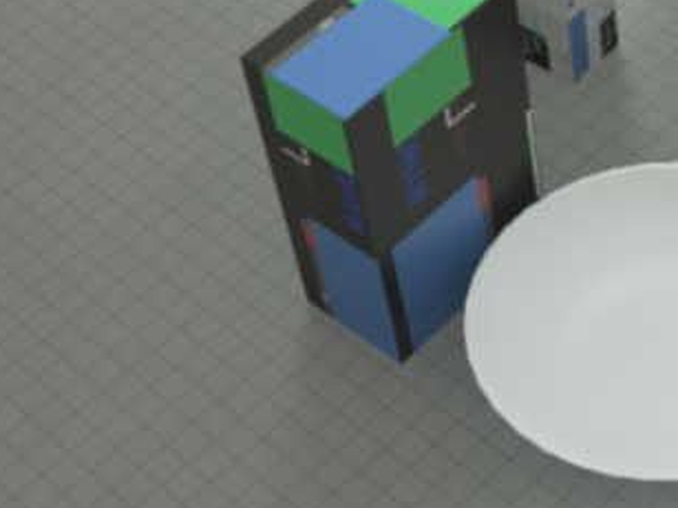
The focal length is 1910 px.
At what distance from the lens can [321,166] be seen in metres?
0.828

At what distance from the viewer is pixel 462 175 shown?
86.4cm

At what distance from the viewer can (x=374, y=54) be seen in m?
0.804

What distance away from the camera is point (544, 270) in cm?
90.4

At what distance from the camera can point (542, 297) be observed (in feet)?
2.950

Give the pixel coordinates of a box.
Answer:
[398, 135]

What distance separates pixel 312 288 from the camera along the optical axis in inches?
36.39

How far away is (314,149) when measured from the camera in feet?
2.693

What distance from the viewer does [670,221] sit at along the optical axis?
2.987 feet

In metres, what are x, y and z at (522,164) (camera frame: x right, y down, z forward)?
(0.086, -0.042, 0.897)
